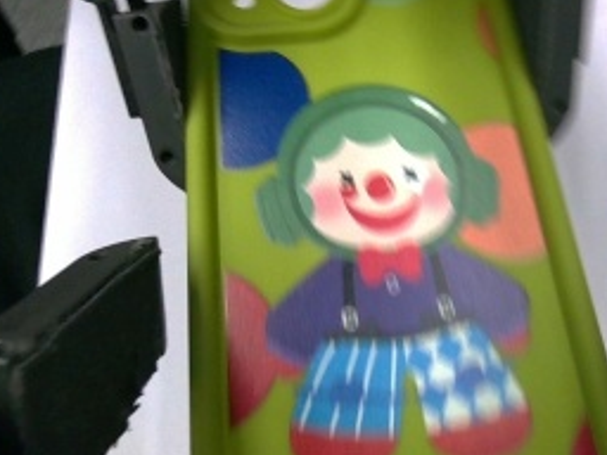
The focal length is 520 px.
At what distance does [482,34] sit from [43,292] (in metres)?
0.10

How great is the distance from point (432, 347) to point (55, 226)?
0.631 ft

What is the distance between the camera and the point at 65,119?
248 millimetres

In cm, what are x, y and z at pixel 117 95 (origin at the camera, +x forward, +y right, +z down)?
(24.8, -8.6, -6.2)

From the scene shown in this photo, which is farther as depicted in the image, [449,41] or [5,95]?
[5,95]

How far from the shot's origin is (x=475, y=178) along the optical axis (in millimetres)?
97

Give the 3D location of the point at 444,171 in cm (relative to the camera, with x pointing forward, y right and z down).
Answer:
(9.8, 2.8, -1.1)

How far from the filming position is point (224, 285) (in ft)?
0.31

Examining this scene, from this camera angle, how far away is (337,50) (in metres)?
0.12

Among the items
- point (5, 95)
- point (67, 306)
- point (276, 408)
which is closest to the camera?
point (67, 306)

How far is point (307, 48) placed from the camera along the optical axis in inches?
4.78

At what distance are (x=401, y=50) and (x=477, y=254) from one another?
47mm

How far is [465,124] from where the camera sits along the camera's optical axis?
10.1 cm

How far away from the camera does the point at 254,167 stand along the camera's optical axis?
101 millimetres

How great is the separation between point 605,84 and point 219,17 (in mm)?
189

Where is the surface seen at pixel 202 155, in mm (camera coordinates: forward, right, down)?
(102, -19, -14)

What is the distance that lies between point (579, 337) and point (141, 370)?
7.7 centimetres

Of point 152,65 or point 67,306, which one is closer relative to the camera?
point 67,306

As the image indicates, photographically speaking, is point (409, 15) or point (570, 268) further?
point (409, 15)

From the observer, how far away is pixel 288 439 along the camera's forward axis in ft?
0.31

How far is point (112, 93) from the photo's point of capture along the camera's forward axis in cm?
24.9

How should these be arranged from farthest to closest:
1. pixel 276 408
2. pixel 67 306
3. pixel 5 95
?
pixel 5 95 → pixel 276 408 → pixel 67 306

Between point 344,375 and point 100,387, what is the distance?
3.9 centimetres
